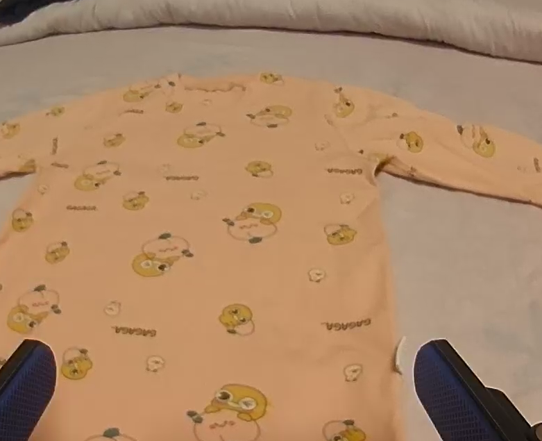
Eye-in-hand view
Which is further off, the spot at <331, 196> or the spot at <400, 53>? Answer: spot at <400, 53>
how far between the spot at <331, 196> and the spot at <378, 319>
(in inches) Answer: 4.9
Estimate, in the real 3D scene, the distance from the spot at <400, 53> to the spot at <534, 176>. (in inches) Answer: 11.2
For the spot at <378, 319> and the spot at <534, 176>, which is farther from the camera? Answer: spot at <534, 176>
